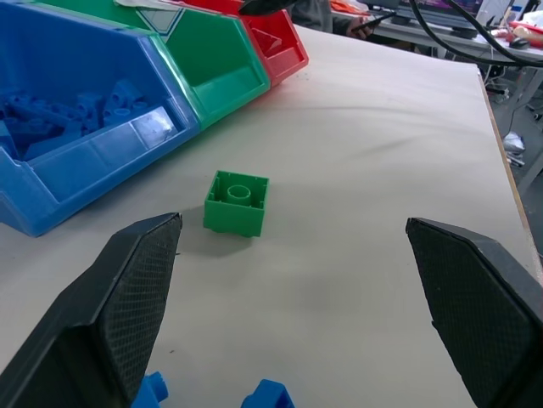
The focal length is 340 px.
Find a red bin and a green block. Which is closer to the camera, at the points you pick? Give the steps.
Red bin: pixel (285, 64), depth ≈ 36.6 cm
Green block: pixel (234, 208), depth ≈ 18.3 cm
Compare the depths: 18.3 < 36.6
Answer: green block
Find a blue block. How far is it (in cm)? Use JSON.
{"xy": [270, 394], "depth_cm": 11.2}
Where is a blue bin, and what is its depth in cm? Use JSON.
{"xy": [87, 149], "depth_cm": 17.2}
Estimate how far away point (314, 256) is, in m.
0.190
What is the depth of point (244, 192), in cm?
19.9
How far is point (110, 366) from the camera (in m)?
0.061
